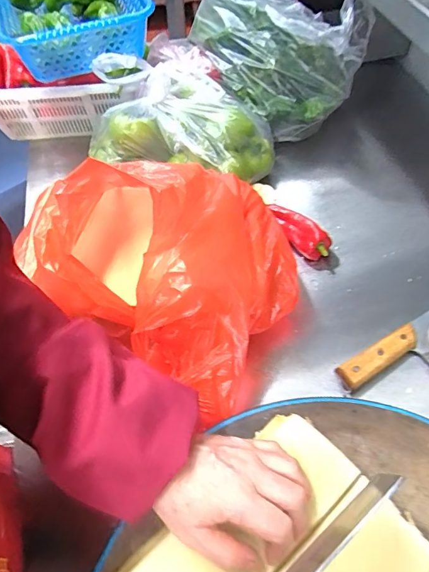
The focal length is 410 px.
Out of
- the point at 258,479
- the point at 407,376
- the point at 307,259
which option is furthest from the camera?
the point at 307,259

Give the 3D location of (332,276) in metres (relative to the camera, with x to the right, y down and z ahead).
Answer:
(0.164, -0.012, 0.569)

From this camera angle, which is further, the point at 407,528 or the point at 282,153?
the point at 282,153

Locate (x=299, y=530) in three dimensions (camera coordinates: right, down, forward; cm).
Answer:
(5.8, 16.7, 27.4)

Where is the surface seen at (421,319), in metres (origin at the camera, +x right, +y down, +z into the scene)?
(0.249, 0.041, 0.488)

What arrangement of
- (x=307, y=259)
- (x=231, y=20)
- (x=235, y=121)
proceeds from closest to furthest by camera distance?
(x=307, y=259) → (x=235, y=121) → (x=231, y=20)

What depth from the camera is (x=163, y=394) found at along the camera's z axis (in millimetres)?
306

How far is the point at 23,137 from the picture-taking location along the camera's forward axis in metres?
0.762

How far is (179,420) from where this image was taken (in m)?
0.295

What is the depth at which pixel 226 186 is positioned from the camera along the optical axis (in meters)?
0.509

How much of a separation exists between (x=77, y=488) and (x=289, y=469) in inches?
5.92

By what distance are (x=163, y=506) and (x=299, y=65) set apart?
67.1 cm

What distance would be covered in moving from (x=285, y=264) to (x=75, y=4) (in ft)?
1.943

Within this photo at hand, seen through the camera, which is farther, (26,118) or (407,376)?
(26,118)

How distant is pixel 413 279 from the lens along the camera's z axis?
1.758ft

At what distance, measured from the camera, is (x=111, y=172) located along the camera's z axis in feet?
1.336

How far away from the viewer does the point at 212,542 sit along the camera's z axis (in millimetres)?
274

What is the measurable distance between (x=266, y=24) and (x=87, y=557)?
0.768 metres

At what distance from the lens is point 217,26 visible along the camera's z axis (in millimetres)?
718

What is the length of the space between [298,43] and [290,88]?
64mm

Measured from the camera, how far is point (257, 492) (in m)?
0.277

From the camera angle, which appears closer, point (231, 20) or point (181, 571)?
point (181, 571)

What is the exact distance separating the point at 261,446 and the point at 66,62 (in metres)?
0.584
